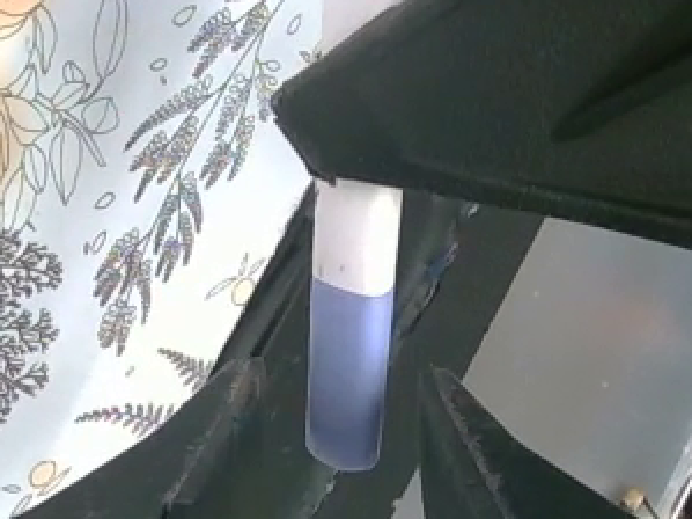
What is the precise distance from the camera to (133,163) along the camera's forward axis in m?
0.218

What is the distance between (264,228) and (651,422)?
418 mm

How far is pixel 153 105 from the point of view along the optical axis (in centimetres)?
21.7

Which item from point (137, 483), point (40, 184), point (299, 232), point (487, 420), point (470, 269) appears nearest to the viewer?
point (137, 483)

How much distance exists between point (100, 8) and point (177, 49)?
23 millimetres

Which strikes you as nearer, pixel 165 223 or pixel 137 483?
pixel 137 483

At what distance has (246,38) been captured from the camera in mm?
232

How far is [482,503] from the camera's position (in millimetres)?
86

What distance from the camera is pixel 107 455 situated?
9.55 inches

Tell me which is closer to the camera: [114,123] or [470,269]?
[114,123]

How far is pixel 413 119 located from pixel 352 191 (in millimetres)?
15

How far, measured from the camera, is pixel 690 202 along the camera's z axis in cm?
11.2

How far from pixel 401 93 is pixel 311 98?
1.2 centimetres

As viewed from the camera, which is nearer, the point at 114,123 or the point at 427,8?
the point at 427,8

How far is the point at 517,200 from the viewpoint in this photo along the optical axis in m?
0.117

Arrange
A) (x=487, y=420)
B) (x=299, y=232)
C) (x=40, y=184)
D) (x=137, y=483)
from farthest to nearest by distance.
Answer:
(x=299, y=232)
(x=40, y=184)
(x=487, y=420)
(x=137, y=483)

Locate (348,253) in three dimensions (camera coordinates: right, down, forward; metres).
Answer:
(0.000, -0.001, 0.129)

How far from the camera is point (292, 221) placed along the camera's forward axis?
0.268 metres

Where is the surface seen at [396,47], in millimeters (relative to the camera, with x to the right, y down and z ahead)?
(6, -26, 112)

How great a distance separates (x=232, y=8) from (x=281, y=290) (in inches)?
3.43

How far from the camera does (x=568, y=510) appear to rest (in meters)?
0.085

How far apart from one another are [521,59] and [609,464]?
49.3 cm

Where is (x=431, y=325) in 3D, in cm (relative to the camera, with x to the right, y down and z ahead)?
(3.2, 2.5, 34.3)
